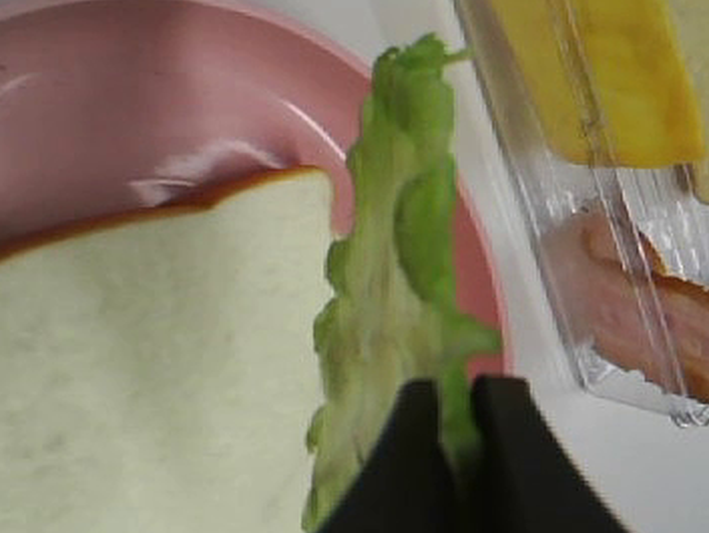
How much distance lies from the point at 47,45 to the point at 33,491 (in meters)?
0.100

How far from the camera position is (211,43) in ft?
0.848

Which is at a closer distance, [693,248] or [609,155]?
[609,155]

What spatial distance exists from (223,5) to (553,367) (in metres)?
0.189

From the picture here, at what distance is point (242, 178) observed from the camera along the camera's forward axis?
0.274 m

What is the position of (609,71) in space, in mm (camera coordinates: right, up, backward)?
(78, 60, -295)

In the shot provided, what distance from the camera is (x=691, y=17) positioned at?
1.233 feet

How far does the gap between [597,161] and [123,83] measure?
15.0 cm

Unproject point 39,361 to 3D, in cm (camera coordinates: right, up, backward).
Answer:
(-6.8, -2.0, -22.8)

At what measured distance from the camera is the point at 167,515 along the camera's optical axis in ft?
0.802

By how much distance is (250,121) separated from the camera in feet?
0.905

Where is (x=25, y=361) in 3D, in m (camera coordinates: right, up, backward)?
(-0.071, -0.020, -0.226)

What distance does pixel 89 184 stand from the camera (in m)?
0.254

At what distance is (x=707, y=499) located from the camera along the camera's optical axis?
1.389 ft

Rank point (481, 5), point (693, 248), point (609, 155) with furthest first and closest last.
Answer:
point (693, 248)
point (481, 5)
point (609, 155)

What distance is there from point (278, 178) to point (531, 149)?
4.60 inches

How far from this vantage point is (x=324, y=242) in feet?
0.895

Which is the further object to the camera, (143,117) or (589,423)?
(589,423)

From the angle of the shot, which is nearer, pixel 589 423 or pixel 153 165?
pixel 153 165

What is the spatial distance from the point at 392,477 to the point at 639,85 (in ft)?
0.734

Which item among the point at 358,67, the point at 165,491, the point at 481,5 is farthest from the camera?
the point at 481,5

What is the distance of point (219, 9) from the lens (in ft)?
0.813

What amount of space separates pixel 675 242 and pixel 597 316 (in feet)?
0.261
